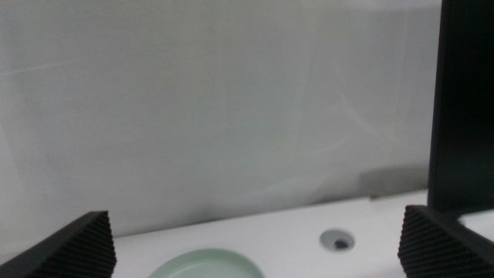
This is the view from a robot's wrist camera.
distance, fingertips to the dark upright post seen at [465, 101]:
0.390 metres
